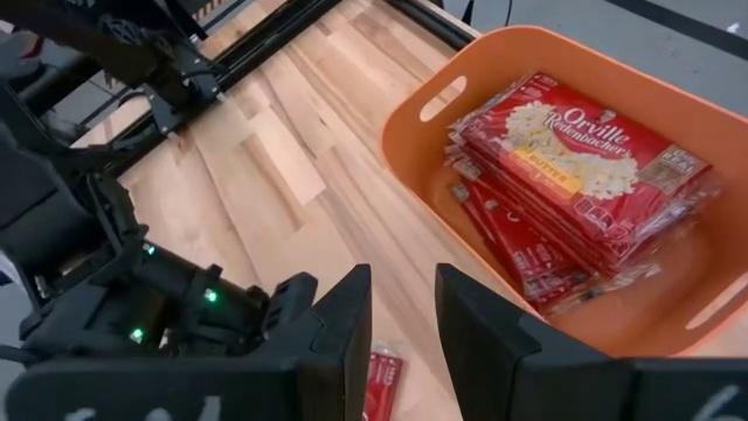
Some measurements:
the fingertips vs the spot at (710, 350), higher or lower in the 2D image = higher
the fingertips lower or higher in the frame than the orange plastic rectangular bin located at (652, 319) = higher
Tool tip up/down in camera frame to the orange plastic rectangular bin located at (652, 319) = down
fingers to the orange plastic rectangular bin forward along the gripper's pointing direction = 15.7 cm
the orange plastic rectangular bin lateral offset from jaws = right by 21.7 cm
